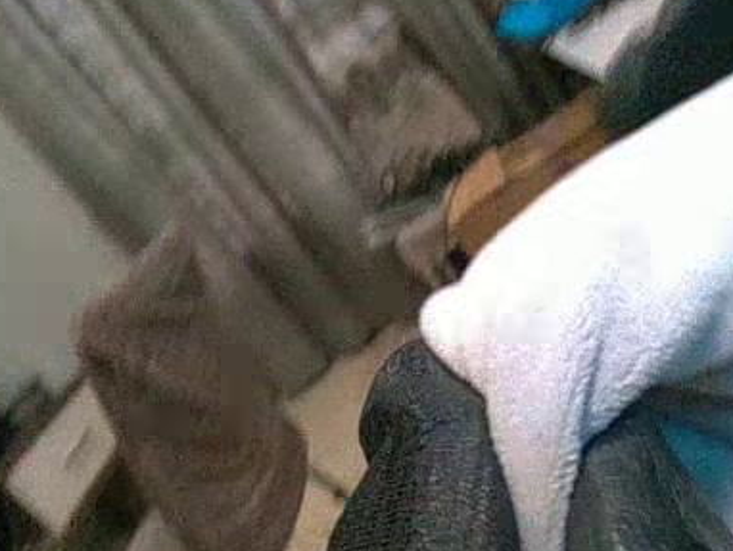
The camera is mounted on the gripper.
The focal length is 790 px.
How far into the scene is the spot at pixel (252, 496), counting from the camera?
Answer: 1145 mm
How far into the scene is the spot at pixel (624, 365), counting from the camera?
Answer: 70 mm
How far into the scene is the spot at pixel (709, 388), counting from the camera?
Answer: 79 mm
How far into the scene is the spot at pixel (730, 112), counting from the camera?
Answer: 104 mm
